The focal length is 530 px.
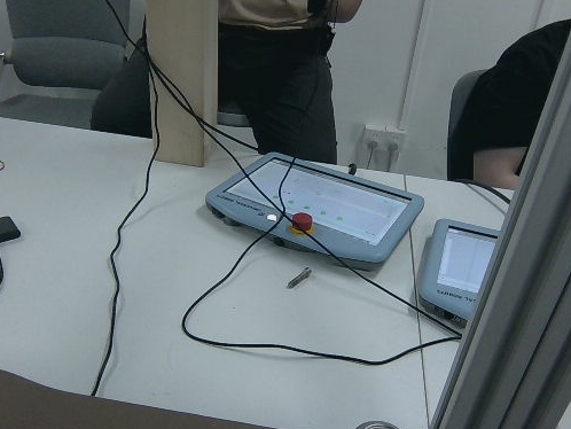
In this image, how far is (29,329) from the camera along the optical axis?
1.970 feet

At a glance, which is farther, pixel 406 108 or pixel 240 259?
pixel 406 108

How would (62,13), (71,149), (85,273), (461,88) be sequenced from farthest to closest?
(62,13) > (461,88) > (71,149) > (85,273)

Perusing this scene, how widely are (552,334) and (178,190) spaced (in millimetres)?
708

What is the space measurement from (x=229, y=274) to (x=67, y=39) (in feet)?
5.820

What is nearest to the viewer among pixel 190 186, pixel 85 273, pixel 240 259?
pixel 85 273

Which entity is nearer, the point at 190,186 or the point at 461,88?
the point at 190,186

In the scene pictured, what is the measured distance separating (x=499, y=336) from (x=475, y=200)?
72.7 cm

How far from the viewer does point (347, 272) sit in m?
0.740

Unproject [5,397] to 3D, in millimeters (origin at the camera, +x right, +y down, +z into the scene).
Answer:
(-204, 133, 389)

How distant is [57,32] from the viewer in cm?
211.1

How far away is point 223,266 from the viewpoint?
727 mm

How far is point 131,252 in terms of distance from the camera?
0.739 m

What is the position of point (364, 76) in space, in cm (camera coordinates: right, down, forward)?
(32.0, -56.3, 217.3)

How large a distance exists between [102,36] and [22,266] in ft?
5.448

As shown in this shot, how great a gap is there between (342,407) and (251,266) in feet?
0.829

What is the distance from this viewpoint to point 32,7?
2061 mm

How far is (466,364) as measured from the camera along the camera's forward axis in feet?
0.982

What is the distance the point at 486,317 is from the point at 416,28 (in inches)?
77.48

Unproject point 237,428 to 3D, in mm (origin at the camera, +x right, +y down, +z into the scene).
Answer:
(-35, 155, 384)

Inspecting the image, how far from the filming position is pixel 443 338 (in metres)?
0.638

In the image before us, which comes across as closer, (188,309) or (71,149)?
(188,309)

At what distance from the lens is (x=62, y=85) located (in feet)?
7.089
